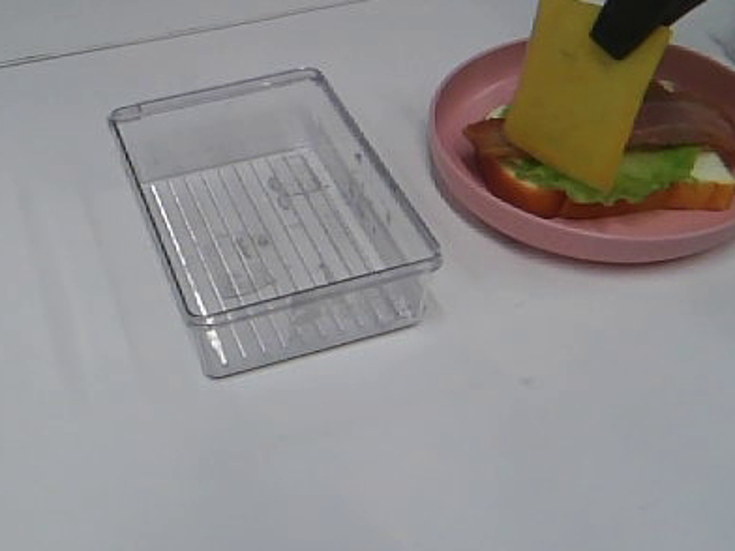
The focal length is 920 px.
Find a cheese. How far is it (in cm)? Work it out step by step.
Location: (578, 98)
Endpoints: (522, 72), (636, 109)
Span in the image = √((636 − 522)² + (109 − 72)²) = 120 px
Real span ≈ 6.8 cm
Distance from the camera = focal length × real span / span in the image = 920 × 6.8 / 120 = 52.1 cm
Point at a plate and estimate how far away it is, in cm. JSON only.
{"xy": [653, 237], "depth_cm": 49.8}
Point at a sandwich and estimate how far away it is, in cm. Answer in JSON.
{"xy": [683, 158], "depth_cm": 53.5}
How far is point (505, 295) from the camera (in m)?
0.509
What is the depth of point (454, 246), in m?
0.536
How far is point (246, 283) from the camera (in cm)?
51.8
